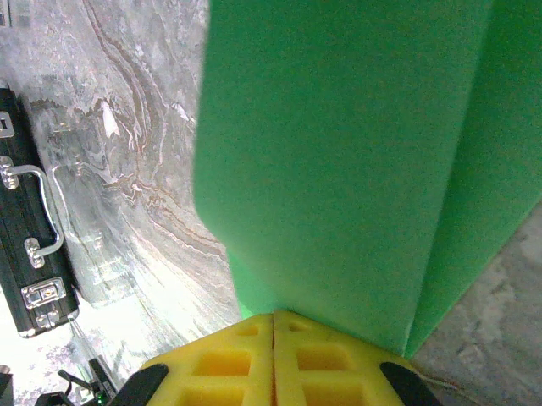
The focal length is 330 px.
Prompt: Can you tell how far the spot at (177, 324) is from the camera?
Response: 16.7 cm

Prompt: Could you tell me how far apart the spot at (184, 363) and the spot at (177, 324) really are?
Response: 11.1 cm

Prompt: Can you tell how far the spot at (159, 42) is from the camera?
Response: 10.7 cm

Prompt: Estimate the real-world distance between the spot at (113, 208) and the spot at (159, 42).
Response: 12.4 cm

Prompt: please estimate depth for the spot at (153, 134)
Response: 12.9 cm

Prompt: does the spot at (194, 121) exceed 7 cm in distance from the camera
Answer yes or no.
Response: yes

